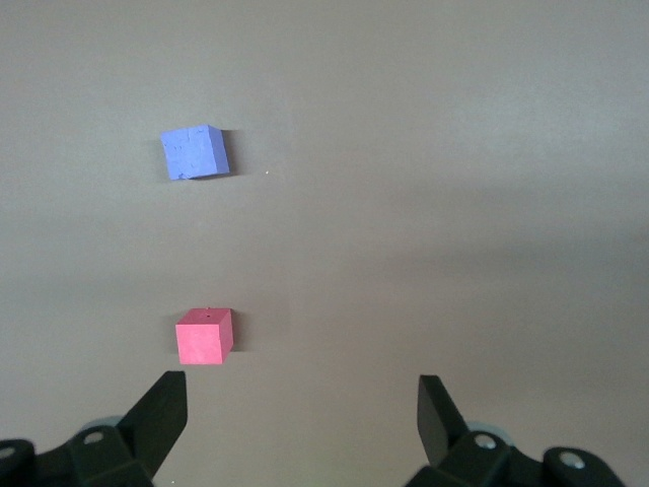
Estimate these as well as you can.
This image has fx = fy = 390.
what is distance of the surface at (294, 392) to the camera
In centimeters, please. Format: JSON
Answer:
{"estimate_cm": 61.1}
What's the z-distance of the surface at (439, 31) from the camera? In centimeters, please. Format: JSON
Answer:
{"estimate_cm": 50.1}
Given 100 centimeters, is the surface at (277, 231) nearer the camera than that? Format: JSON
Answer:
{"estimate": true}
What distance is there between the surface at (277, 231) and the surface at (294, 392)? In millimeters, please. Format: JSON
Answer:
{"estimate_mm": 253}
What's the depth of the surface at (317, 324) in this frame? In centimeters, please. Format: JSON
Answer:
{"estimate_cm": 58.7}
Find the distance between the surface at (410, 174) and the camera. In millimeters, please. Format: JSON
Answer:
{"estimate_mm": 538}
